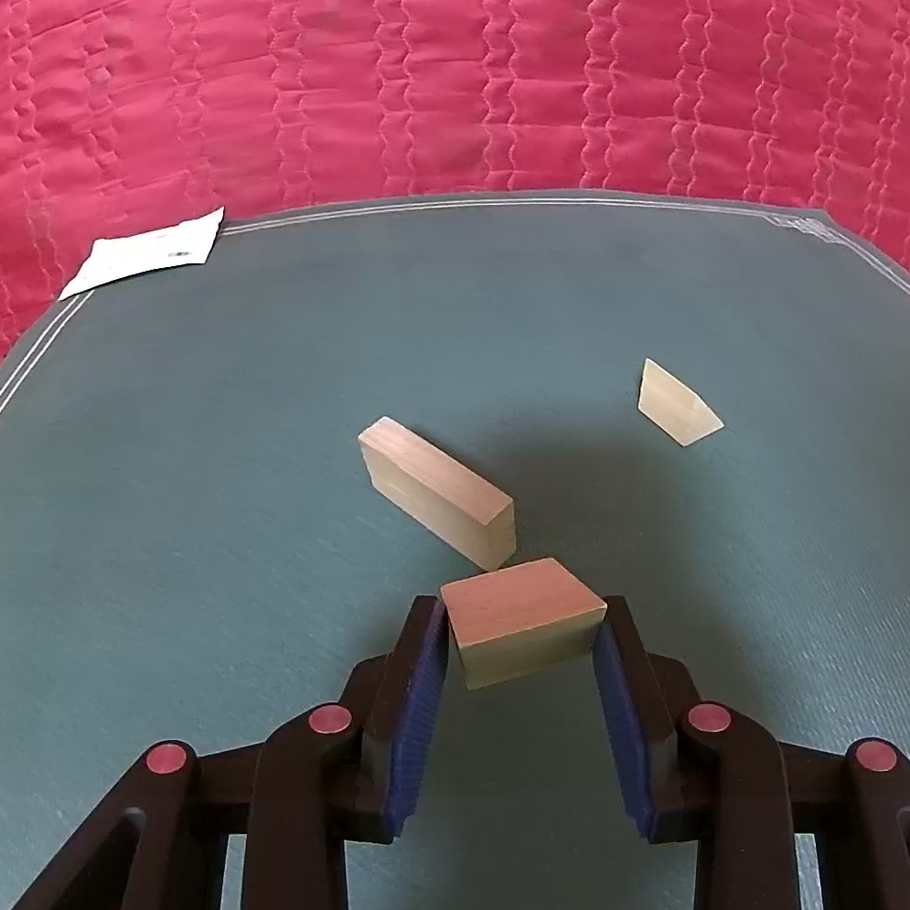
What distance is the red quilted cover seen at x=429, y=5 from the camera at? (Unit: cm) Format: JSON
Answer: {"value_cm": 38.0}
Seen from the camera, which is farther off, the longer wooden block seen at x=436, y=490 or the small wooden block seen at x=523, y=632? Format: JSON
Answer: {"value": "longer wooden block"}
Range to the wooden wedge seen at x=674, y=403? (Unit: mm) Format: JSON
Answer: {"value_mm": 225}
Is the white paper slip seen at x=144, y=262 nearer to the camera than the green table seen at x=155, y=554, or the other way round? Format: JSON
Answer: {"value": "green table"}
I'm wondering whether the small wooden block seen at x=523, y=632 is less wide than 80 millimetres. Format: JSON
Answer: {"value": true}
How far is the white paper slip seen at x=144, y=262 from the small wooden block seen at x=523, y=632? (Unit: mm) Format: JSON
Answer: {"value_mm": 454}
